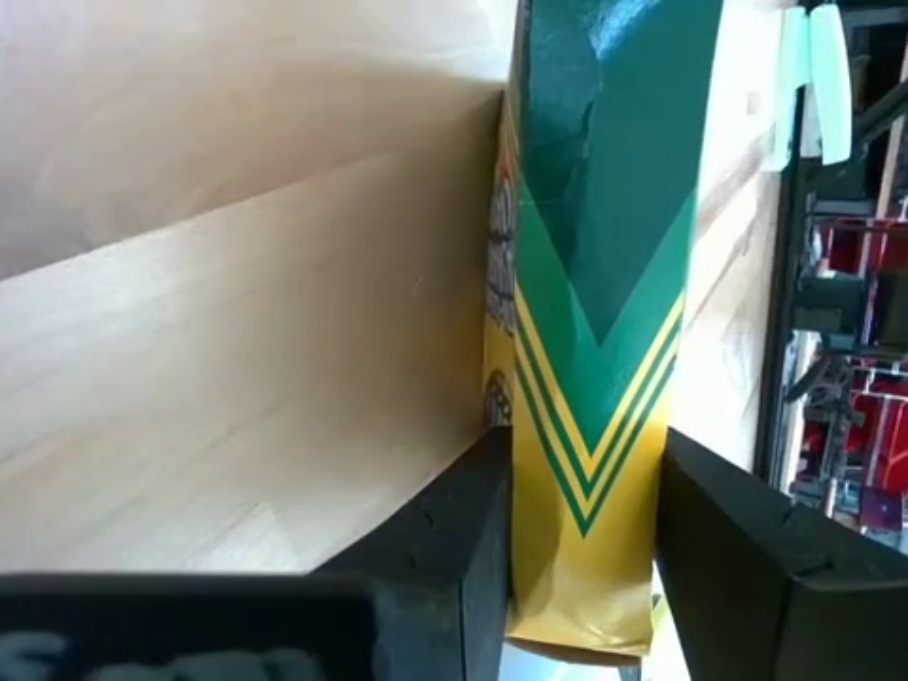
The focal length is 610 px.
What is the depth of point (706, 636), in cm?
7.7
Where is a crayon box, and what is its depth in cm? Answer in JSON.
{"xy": [600, 284], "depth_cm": 8.7}
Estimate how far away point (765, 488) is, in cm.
7.8
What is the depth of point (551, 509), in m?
0.090
